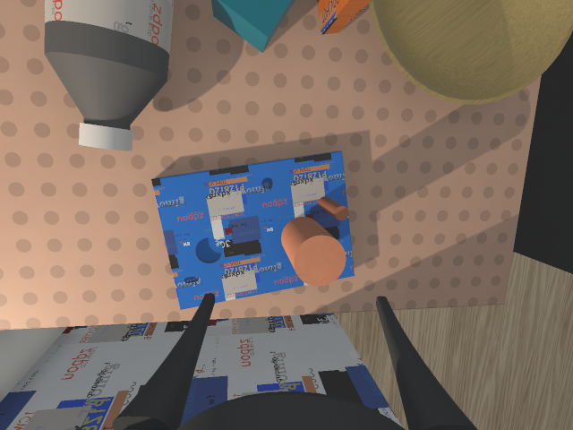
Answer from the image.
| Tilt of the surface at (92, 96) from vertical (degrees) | 56 |
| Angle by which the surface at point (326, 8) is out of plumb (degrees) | 0 |
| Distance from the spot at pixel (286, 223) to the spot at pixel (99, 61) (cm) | 16 |
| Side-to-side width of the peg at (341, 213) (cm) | 1 |
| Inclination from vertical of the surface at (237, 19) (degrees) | 1 |
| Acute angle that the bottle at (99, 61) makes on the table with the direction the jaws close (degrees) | 82 |
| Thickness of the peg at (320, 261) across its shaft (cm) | 3 |
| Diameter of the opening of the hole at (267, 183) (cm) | 1 |
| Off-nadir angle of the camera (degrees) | 15 |
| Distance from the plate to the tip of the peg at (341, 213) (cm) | 4 |
